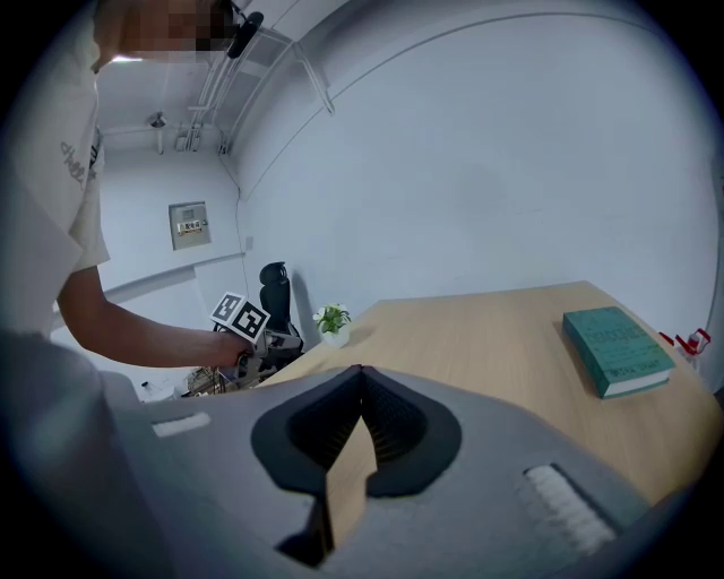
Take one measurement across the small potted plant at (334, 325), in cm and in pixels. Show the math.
Physical span ≈ 10.1 cm
Opposite edges: (321, 332), (350, 318)
Span in the image = √((350 − 321)² + (332 − 318)²) = 32 px
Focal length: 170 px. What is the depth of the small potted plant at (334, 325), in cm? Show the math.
Distance = focal length × physical span ÷ span in the image = 170 × 10.1 ÷ 32 = 53.7 cm
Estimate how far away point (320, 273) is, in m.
1.272
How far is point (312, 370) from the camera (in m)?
0.438
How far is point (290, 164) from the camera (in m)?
1.133
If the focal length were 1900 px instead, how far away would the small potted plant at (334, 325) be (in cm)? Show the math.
Distance = focal length × physical span ÷ span in the image = 1900 × 10.1 ÷ 32 = 599.7 cm
